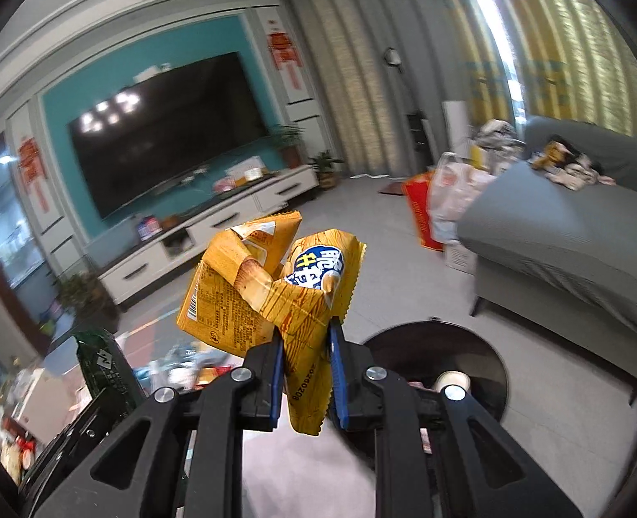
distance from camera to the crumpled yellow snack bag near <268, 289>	102 mm.
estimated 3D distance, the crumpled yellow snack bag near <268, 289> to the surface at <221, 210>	1987 mm.
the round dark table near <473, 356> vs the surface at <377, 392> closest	The surface at <377, 392>.
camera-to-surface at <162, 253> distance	1707 mm.
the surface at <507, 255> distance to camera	506 mm.
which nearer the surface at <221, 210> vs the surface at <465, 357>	The surface at <465, 357>.
